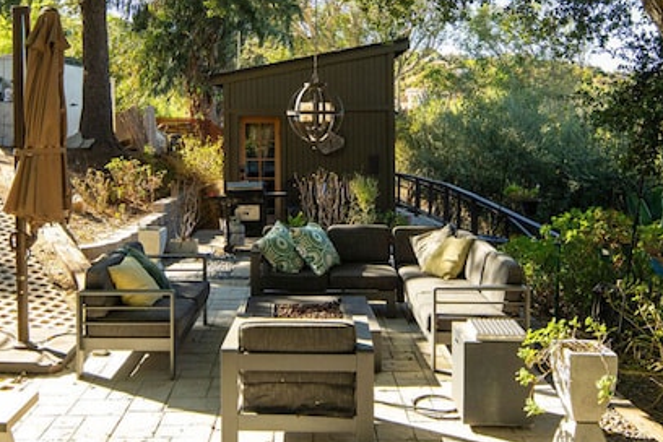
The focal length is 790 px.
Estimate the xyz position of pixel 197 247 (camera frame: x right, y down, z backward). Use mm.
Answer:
(-1840, 367, -10701)

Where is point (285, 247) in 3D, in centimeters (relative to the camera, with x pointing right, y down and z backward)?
(-40, 23, -667)

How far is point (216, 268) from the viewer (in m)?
9.65

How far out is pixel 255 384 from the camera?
3.89 meters

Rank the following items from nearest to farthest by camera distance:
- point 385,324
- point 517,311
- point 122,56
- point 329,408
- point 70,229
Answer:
point 329,408, point 517,311, point 385,324, point 70,229, point 122,56

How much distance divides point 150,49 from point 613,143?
35.7 ft

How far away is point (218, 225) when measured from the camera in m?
14.5

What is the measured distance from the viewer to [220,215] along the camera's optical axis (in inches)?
562

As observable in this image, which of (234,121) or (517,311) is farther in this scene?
(234,121)

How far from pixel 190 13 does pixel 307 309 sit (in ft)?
46.4

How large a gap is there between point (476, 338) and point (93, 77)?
12849mm

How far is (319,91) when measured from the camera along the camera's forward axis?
28.9 ft

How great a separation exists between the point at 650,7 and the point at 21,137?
159 inches

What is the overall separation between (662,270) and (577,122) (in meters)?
9.93

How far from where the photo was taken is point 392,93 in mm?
13311

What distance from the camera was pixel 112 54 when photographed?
26296mm

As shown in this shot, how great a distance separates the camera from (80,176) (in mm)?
13688

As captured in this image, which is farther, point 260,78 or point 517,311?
point 260,78

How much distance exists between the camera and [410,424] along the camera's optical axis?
441cm

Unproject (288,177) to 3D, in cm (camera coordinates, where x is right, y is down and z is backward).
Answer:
(-73, -73, -1331)

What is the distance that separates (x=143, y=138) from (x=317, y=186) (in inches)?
231

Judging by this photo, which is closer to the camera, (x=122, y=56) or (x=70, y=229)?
(x=70, y=229)

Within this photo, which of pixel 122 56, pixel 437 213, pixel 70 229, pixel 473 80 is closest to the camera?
pixel 70 229
